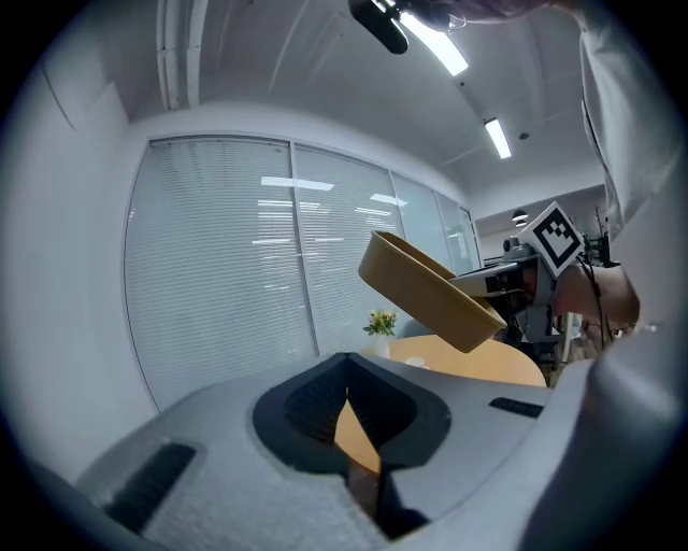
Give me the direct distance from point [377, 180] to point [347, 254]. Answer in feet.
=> around 3.1 feet
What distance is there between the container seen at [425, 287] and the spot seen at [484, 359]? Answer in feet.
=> around 2.9 feet
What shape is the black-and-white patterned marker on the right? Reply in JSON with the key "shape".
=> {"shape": "square"}
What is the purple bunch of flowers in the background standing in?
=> The flowers are yellow rather than purple, and they stand in a white vase.
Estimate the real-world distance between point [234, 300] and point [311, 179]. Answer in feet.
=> around 3.3 feet
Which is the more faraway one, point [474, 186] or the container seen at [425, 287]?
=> point [474, 186]
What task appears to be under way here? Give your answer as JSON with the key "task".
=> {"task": "holding and moving a tan tray-like container with a gripper"}
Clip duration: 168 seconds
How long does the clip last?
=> The clip lasts 168 seconds.
